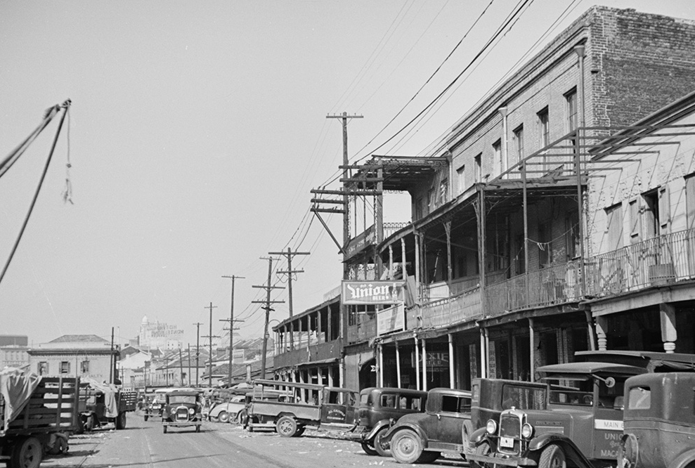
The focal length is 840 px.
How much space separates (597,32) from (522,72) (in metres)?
4.68

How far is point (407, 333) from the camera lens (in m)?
32.2

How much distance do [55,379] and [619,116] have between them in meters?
17.3

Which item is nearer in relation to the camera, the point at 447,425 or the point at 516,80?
the point at 447,425

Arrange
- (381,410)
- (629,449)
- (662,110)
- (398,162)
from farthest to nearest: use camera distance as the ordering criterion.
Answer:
(398,162) → (381,410) → (662,110) → (629,449)

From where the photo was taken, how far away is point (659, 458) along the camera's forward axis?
10.7 m

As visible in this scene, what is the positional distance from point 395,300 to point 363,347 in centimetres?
920

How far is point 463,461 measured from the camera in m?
21.7

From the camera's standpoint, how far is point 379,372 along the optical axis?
36449mm

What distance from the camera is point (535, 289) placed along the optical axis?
22.3 metres

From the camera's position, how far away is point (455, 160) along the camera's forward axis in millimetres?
37211

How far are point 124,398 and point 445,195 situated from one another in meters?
22.2

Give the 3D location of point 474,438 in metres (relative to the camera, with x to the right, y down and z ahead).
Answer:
(2.30, 3.71, 15.09)

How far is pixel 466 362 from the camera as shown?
117ft

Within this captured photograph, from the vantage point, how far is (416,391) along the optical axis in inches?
978

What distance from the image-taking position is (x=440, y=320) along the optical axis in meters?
29.5

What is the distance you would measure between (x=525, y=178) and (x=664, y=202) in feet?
12.7

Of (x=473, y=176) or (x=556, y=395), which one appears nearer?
(x=556, y=395)

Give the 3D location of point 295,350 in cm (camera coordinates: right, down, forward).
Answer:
(-375, 841, 6051)

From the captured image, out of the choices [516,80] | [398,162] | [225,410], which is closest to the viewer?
[516,80]

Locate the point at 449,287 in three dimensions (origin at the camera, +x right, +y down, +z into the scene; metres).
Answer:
(4.20, 2.19, 34.38)

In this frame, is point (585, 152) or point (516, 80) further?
point (516, 80)

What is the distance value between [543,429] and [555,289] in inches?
280
